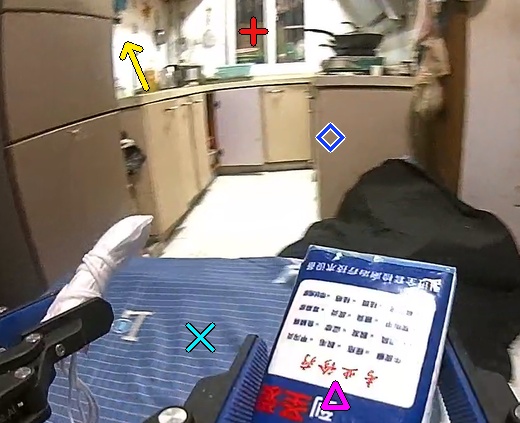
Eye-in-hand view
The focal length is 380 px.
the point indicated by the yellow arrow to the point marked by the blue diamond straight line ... 189 centimeters
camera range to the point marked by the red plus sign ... 338 centimeters
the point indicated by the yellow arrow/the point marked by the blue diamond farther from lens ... the point indicated by the yellow arrow
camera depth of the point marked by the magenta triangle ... 9 centimeters
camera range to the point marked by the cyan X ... 43 centimeters
